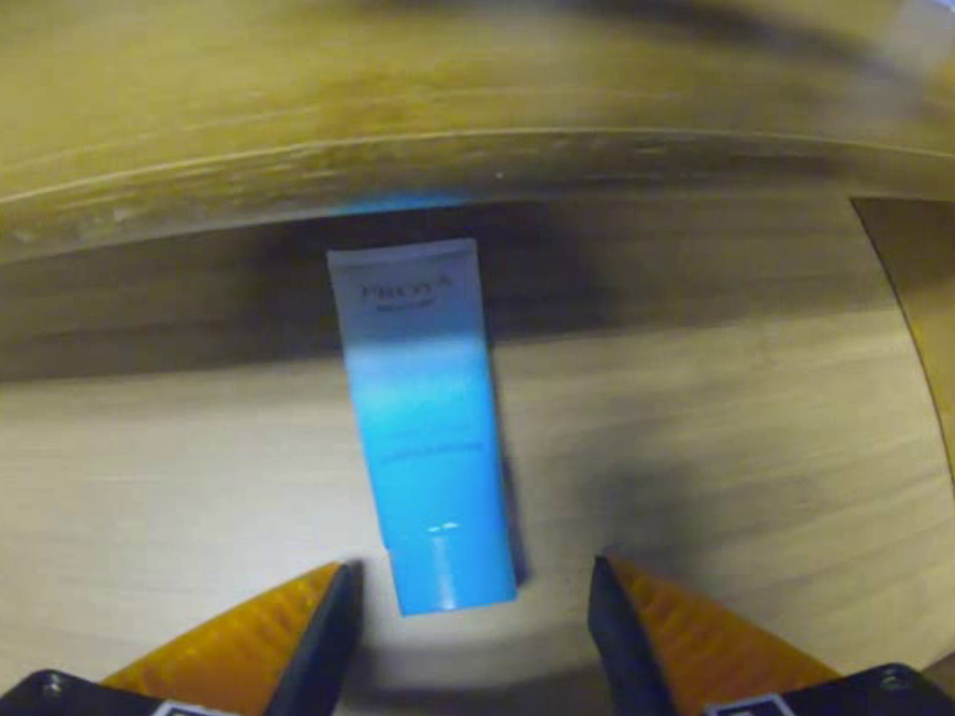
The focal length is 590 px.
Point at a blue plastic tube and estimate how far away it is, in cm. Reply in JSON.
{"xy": [422, 420], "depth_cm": 15.5}
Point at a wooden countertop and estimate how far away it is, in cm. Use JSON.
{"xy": [392, 43], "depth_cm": 7.4}
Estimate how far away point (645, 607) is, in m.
0.119
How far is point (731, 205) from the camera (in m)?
0.209
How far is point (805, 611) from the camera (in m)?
0.158
